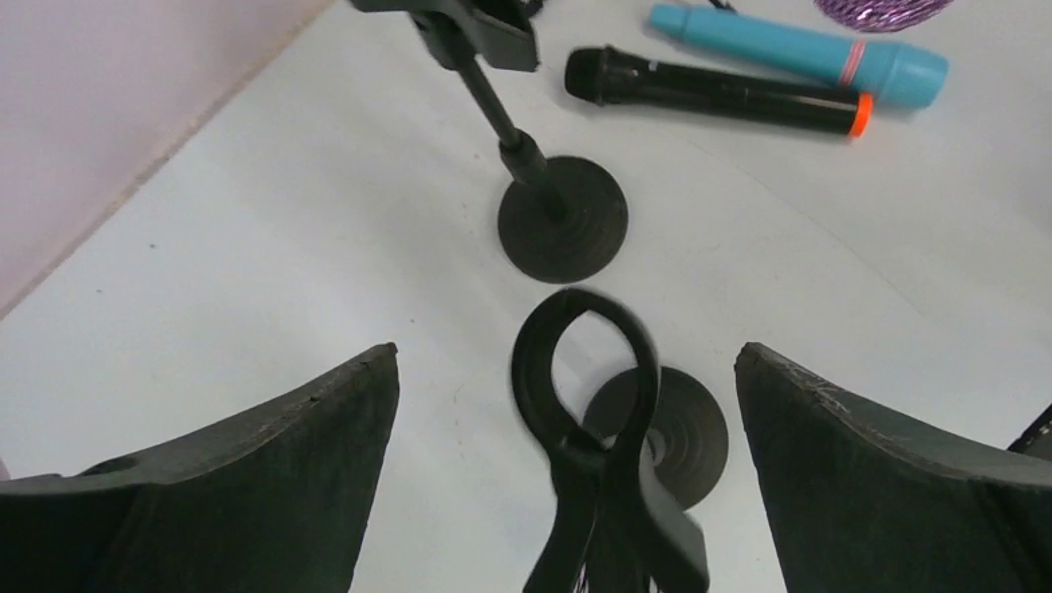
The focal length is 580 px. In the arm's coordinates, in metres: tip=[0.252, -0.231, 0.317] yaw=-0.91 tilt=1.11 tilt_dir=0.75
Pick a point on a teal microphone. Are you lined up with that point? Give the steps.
Teal microphone: at (893, 70)
Spot straight below the gripper: (646, 401)
Gap right in the picture ≈ 0.194 m
Gap up in the picture ≈ 0.237 m
Picture right, in the arm's axes = (cos(yaw), sin(yaw)) = (cos(-0.91), sin(-0.91)) = (0.614, -0.790)
Picture up, in the arm's axes = (-sin(yaw), cos(yaw)) = (0.790, 0.614)
Move = gap right * picture right + gap up * picture up = 0.194 * (0.614, -0.790) + 0.237 * (0.790, 0.614) = (0.306, -0.008) m
Goal = tip + move = (0.252, -0.231) + (0.306, -0.008) = (0.558, -0.239) m
Length of the move = sqrt(0.306^2 + (-0.008)^2) = 0.306 m
Lined up (within 0.02 m)? 0.306 >= 0.02, so no
